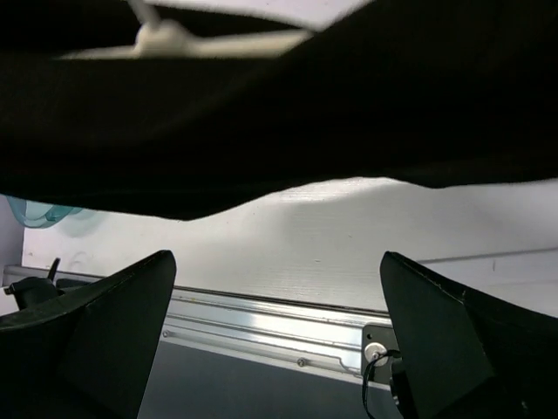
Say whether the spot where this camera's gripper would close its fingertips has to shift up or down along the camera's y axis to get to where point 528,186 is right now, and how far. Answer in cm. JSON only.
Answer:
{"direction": "up", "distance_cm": 4.3}

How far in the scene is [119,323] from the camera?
0.101 meters

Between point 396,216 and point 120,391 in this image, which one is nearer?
point 120,391

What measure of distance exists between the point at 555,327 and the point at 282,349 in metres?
0.460

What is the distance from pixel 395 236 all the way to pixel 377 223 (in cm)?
2.7

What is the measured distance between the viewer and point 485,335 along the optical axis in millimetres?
71

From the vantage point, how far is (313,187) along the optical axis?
1.586ft

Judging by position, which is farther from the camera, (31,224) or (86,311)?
(31,224)

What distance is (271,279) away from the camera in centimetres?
50.0

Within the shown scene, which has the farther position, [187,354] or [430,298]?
[187,354]

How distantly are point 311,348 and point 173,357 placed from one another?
246 millimetres

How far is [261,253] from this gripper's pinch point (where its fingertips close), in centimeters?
36.4

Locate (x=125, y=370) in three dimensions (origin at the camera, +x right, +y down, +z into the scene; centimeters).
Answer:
(-4.6, 5.0, 10.4)

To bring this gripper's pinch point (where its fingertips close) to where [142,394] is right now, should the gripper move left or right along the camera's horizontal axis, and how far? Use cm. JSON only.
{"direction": "left", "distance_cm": 4.4}

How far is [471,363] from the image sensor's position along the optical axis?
0.076 metres

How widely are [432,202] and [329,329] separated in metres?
0.212

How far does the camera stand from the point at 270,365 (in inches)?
19.41

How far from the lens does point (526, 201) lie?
1.242ft

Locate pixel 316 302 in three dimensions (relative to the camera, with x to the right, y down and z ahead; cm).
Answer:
(5.5, 12.9, 47.0)

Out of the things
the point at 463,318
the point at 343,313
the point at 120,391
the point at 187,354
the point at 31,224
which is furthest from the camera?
the point at 31,224

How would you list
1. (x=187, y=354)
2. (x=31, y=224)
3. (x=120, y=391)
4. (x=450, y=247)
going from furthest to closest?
(x=31, y=224)
(x=187, y=354)
(x=450, y=247)
(x=120, y=391)

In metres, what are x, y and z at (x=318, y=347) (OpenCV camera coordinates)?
(0.056, 0.189, 0.465)

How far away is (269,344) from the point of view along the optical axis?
49.5 cm

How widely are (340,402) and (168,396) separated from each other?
29.3cm

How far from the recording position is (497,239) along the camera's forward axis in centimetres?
38.7

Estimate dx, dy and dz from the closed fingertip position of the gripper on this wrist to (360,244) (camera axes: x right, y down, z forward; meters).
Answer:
(0.112, 0.029, 0.302)

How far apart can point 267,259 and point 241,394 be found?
0.206m
